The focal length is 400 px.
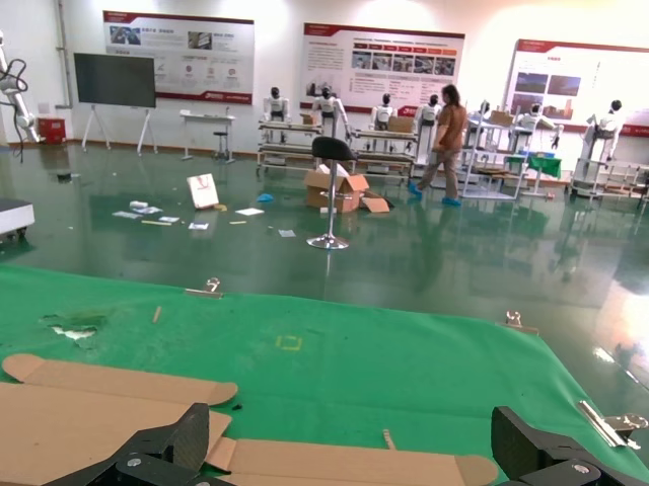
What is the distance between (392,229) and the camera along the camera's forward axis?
3.786 meters

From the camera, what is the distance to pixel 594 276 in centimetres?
297.1

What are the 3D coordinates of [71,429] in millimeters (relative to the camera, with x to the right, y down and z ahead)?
(-260, 188, 400)

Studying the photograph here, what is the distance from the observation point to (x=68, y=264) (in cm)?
259.4

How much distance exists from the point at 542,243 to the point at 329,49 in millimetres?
3700

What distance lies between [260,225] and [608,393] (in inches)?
113.12

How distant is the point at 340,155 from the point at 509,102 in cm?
327.3

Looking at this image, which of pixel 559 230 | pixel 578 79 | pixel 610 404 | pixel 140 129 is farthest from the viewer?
pixel 140 129

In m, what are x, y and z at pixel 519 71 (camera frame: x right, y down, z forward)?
(2.400, -2.172, 4.894)

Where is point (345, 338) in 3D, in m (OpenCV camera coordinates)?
(0.031, 0.154, 0.659)

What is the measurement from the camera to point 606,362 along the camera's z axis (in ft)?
6.262

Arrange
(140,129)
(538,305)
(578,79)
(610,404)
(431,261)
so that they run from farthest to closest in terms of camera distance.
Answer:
(140,129)
(578,79)
(431,261)
(538,305)
(610,404)

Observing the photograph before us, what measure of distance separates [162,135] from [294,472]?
21.558 ft

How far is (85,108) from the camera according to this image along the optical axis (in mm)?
6059

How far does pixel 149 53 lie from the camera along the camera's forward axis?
5.731 m

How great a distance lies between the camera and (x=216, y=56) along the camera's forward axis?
5.645m

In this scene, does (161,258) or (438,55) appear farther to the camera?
(438,55)

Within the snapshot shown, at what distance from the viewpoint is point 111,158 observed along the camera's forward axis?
229.12 inches

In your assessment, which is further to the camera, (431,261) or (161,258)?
(431,261)

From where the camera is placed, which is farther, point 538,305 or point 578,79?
point 578,79

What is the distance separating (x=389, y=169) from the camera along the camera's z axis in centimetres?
558.0

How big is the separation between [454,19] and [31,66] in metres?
5.865

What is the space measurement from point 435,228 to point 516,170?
84.98 inches
